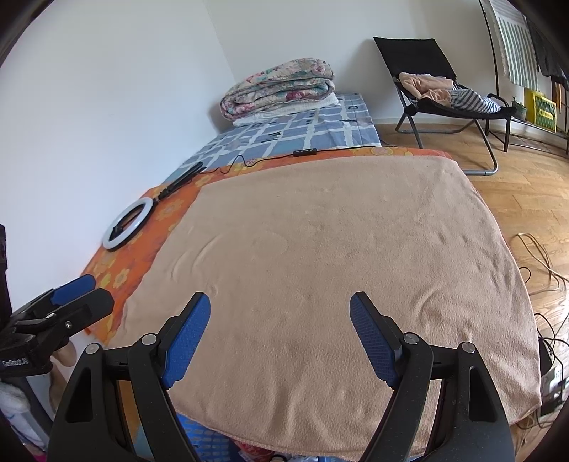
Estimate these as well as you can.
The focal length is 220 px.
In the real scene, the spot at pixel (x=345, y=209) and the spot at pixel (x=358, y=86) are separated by 155.2 centimetres, point to point.
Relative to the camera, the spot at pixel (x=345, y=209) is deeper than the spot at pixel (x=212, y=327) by 9.3 centimetres.
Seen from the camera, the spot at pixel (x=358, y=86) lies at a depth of 132.4 centimetres.
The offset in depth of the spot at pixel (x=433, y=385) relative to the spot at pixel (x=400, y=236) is -14.5 centimetres.
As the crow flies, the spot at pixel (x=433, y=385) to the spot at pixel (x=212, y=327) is 27.7 centimetres.
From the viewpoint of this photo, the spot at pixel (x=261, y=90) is 110.6 centimetres away.
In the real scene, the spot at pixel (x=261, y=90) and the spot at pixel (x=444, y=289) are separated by 134.2 centimetres, point to point.
